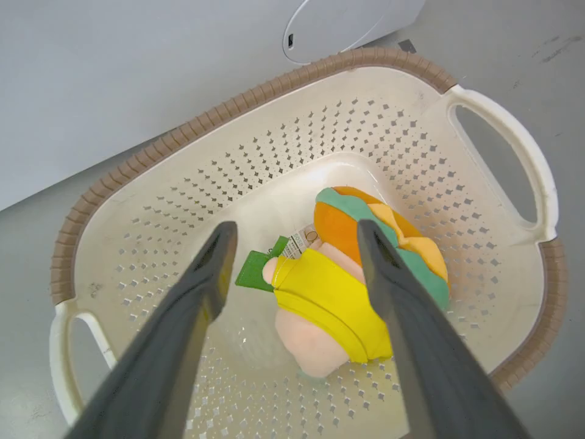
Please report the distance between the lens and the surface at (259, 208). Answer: approximately 33.4 cm
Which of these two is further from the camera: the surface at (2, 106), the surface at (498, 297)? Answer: the surface at (2, 106)
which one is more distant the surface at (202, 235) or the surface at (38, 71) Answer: the surface at (202, 235)
